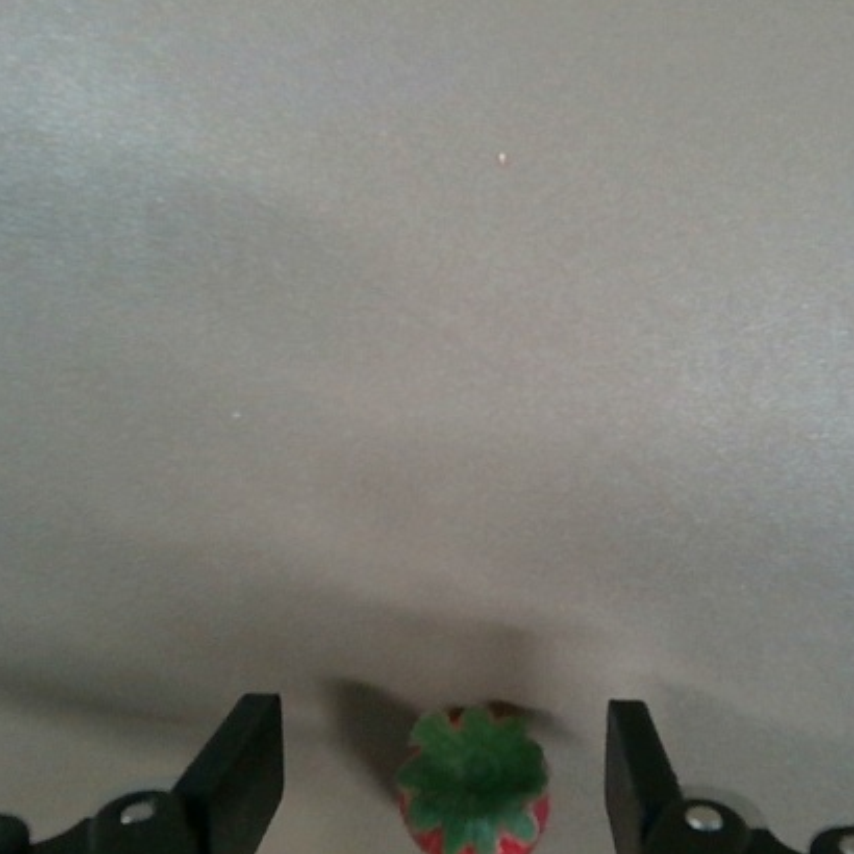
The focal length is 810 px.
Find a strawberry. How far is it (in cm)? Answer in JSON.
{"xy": [471, 782], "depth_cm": 15.2}
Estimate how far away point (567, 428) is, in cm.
16.6
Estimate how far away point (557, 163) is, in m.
0.158
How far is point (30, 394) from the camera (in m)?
0.160
